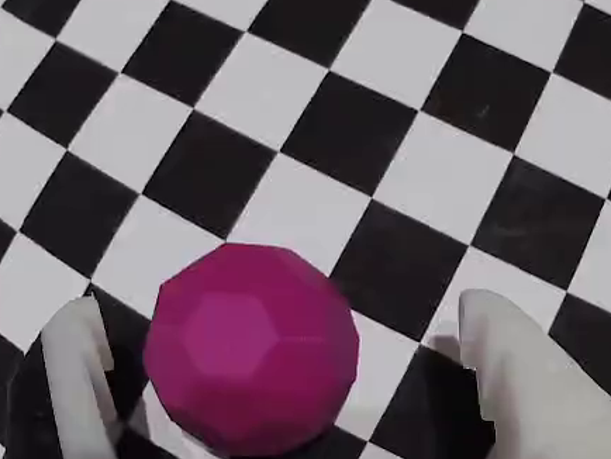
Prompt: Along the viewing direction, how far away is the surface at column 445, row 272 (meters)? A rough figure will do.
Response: 0.14 m

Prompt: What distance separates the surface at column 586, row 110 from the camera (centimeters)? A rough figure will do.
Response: 14 cm

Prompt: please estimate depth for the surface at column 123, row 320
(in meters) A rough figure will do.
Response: 0.14 m

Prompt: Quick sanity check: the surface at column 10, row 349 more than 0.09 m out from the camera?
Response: Yep

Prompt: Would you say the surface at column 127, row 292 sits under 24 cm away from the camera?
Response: Yep

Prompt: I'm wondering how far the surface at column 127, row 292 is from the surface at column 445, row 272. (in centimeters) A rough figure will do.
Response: 6 cm

